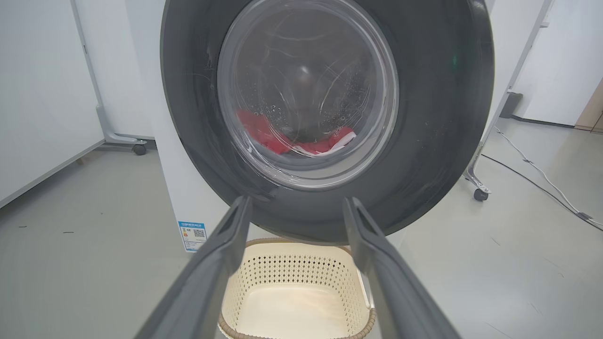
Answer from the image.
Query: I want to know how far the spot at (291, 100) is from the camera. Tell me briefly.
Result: Approximately 46 centimetres.
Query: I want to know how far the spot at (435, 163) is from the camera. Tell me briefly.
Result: Approximately 30 centimetres.
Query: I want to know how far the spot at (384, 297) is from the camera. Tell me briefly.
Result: Approximately 7 centimetres.
